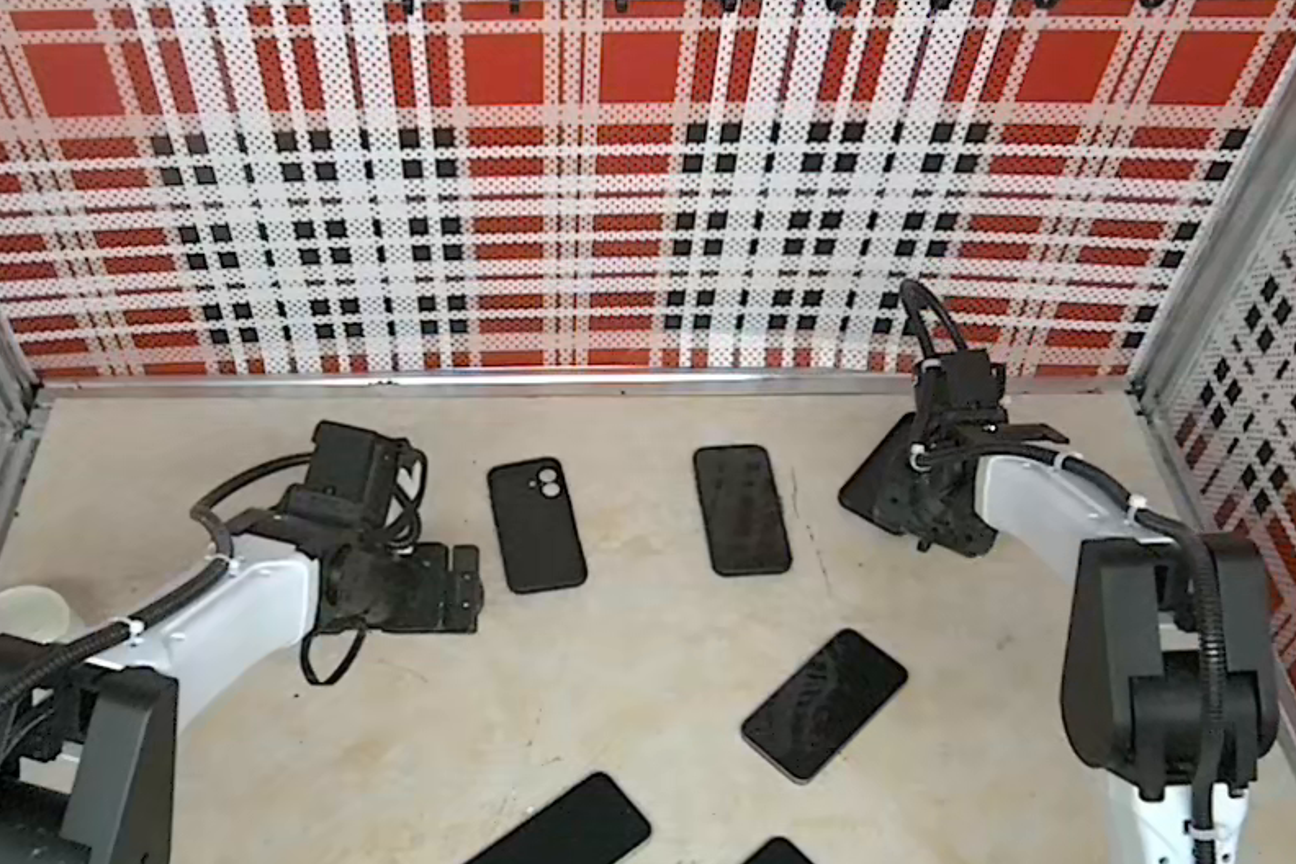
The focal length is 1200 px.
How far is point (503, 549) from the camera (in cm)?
109.8
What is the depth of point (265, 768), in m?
0.957
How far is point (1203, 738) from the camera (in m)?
0.635
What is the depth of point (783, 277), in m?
1.204
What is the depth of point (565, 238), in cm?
116.6
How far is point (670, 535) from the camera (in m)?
1.121
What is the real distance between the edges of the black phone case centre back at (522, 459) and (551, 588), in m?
0.144
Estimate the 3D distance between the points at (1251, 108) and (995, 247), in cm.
23.3
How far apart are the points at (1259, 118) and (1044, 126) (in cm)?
17.9
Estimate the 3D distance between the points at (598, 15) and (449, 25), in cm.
12.1
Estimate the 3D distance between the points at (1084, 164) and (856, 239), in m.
0.207
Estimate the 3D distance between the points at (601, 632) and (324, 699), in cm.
24.6
